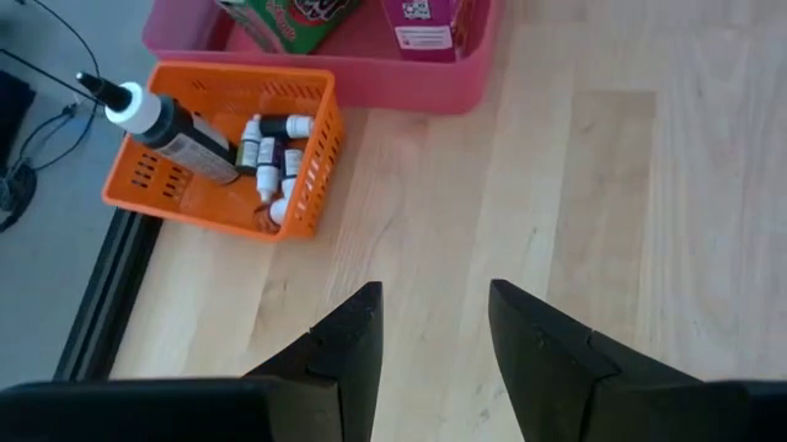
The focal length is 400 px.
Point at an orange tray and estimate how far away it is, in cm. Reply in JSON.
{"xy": [228, 92], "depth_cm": 29.7}
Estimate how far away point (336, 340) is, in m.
0.071
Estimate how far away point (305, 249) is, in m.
0.284
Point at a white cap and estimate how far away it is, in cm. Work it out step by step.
Pixel: (135, 118)
Edge pixels: (122, 127), (146, 90)
Size in pixels = sqrt((146 - 122)^2 + (127 - 90)^2) = 44 px
Real size ≈ 2.6 cm
Depth = focal length * real size / size in pixels = 400 * 2.6 / 44 = 23.6 cm
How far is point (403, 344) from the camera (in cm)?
24.8
